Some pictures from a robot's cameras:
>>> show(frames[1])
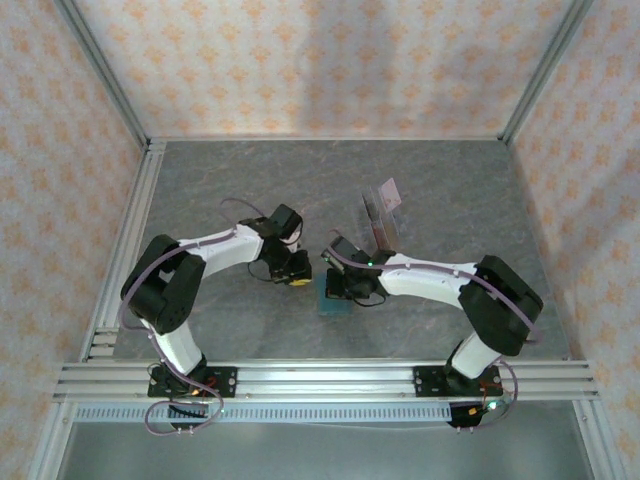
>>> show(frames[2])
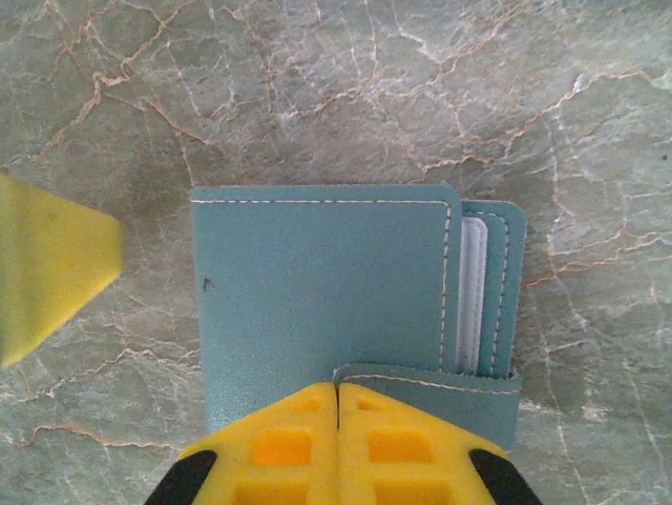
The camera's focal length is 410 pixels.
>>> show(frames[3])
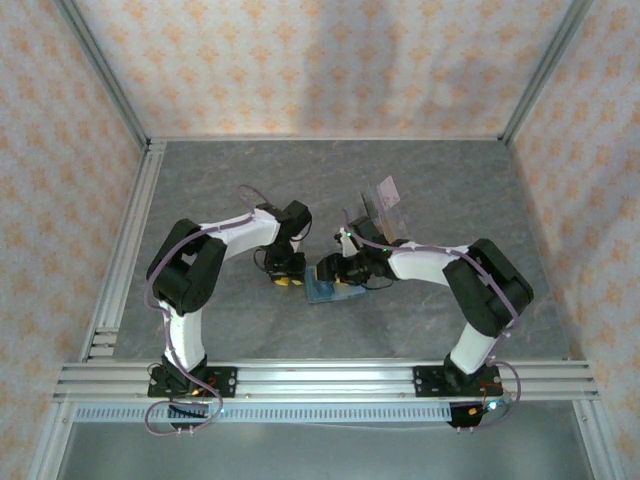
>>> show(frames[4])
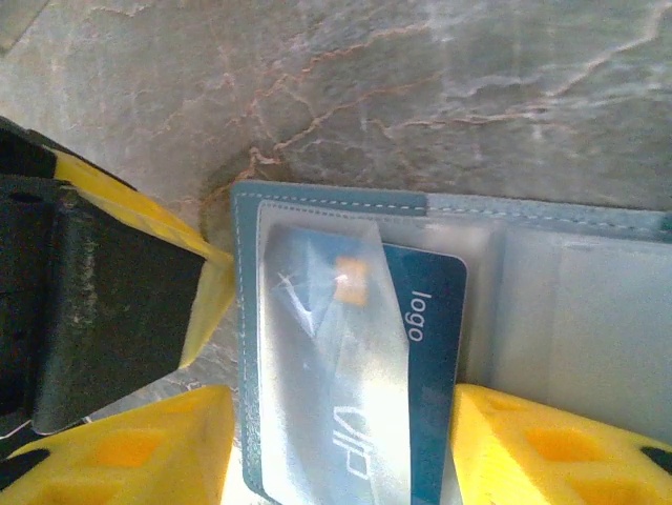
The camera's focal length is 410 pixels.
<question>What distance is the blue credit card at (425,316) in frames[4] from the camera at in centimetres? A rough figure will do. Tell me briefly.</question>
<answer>It's roughly 9 cm from the lens.</answer>
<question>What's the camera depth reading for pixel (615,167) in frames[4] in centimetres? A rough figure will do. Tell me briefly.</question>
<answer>Maybe 7 cm.</answer>
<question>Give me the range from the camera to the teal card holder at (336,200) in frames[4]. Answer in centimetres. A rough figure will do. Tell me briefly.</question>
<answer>I'd estimate 10 cm.</answer>
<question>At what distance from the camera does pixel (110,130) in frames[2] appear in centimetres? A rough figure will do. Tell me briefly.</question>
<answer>Roughly 13 cm from the viewpoint.</answer>
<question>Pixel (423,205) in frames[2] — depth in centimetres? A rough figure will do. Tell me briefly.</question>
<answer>Its depth is about 9 cm.</answer>
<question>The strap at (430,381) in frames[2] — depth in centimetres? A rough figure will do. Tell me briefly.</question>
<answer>Roughly 9 cm.</answer>
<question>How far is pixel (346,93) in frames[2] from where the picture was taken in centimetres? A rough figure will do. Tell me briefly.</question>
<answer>10 cm from the camera.</answer>
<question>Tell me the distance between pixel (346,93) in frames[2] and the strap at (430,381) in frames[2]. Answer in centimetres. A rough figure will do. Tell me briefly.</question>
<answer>I'd say 7 cm.</answer>
